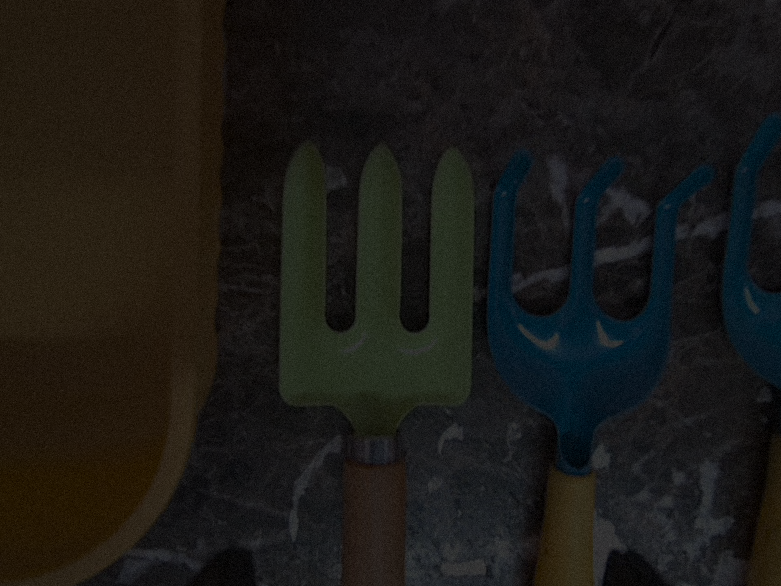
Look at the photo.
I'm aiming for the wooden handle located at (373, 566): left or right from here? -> left
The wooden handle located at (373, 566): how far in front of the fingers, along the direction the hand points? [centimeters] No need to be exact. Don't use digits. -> six centimetres
